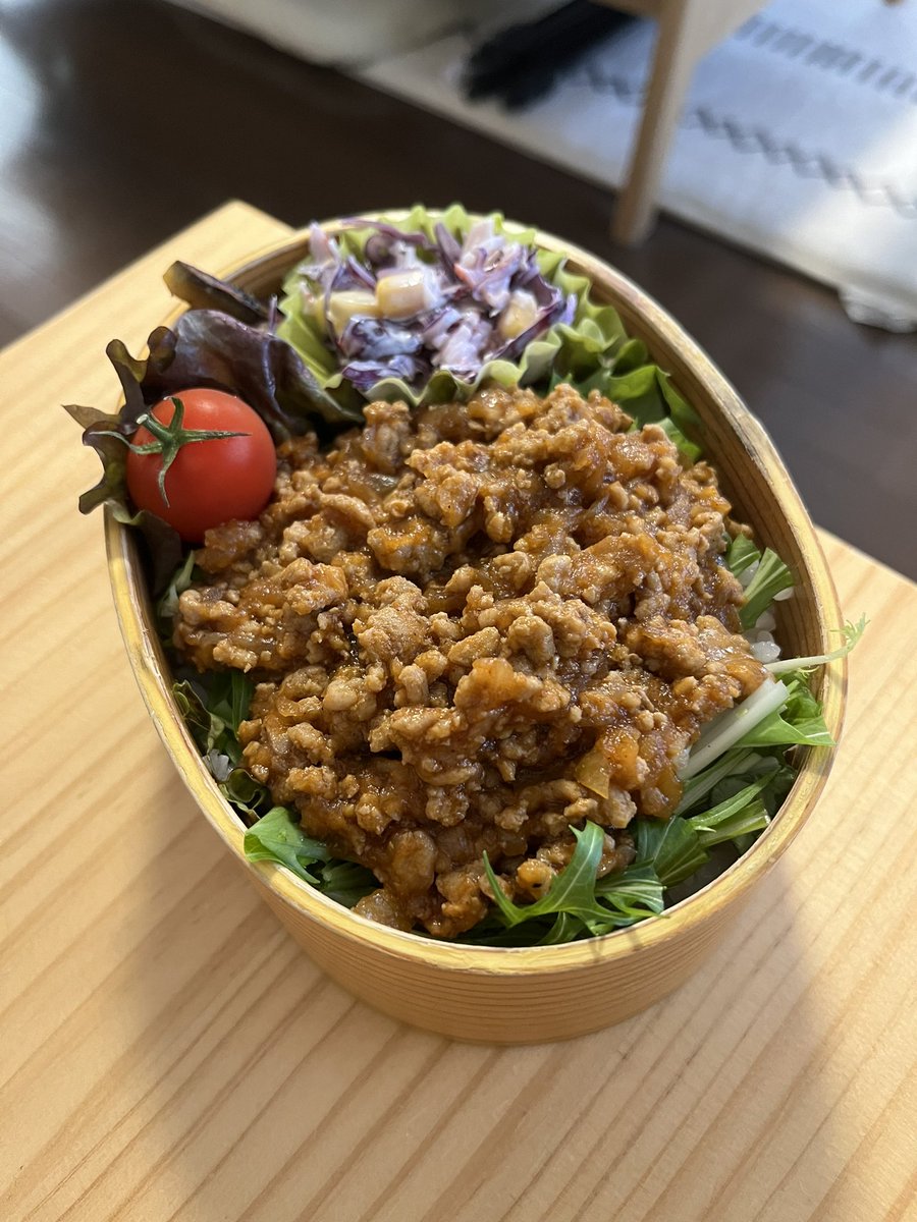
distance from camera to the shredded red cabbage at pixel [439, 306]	329mm
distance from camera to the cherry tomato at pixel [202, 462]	291mm
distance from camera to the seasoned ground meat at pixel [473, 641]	261mm
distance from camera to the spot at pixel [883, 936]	296mm
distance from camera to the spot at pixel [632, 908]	250mm
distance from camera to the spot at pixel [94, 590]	346mm
